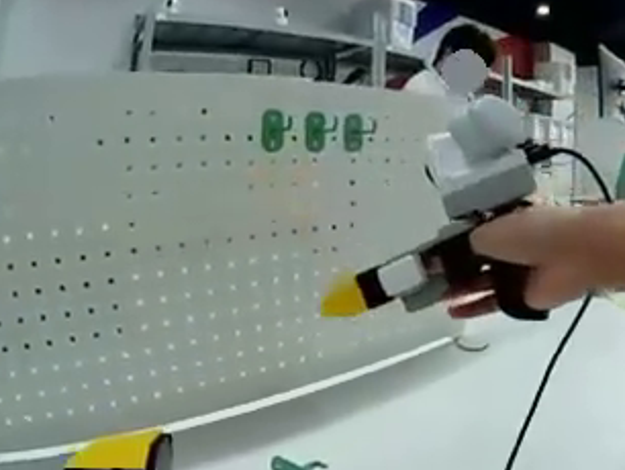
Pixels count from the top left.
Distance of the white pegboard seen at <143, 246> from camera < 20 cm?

nope

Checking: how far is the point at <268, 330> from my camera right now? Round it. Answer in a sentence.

The photo places the point at <268, 330> at a depth of 49 cm.

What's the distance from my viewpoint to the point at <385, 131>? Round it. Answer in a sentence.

Relative to the camera, the point at <385, 131> sits at a depth of 52 cm.

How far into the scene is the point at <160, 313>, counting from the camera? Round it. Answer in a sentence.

In camera coordinates, the point at <160, 313> has a depth of 42 cm.

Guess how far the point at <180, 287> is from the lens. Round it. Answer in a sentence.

The distance from the camera to the point at <180, 287> is 43 cm.

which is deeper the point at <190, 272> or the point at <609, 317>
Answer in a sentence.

Comparing the point at <190, 272> with the point at <609, 317>, the object at greater depth is the point at <609, 317>.

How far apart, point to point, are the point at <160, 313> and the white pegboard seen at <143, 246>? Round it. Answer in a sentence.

The white pegboard seen at <143, 246> lies at a distance from the point at <160, 313> of about 7 cm.

